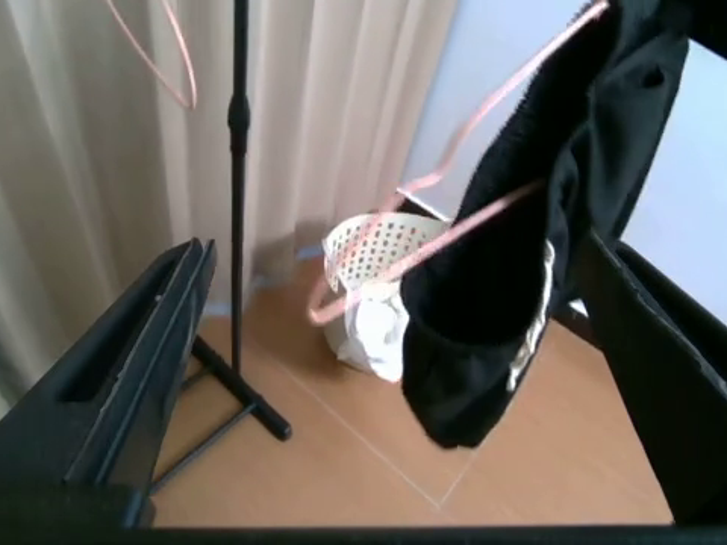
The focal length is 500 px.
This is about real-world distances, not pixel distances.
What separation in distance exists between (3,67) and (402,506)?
115.1cm

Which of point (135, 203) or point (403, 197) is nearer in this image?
point (135, 203)

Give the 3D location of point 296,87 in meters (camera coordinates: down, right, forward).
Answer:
(-0.432, -0.159, 1.150)

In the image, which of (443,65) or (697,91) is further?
(443,65)

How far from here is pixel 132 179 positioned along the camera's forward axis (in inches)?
38.48

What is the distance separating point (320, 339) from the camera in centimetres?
148.3

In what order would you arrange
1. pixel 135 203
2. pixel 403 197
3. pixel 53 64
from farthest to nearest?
pixel 403 197 → pixel 135 203 → pixel 53 64

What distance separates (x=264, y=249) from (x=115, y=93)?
675 millimetres

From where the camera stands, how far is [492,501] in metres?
1.24

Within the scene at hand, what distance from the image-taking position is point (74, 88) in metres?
0.81

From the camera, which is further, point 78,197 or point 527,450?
point 527,450

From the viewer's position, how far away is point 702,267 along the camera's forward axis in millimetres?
1398

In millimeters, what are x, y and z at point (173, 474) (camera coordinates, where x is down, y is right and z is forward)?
(465, -438, 1123)

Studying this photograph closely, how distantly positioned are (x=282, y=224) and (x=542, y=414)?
951 mm

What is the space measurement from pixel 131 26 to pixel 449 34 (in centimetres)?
102.8

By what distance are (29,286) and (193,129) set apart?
0.45 m

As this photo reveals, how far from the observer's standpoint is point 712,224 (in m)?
1.33

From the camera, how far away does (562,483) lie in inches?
51.97

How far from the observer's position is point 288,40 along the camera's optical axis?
1.06m

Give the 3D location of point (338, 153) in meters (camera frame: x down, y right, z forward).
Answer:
(-0.350, -0.077, 1.458)

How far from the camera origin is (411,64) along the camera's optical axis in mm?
1468

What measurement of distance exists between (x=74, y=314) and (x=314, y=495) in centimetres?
67.6

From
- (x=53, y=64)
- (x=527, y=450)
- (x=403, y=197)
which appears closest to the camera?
(x=53, y=64)
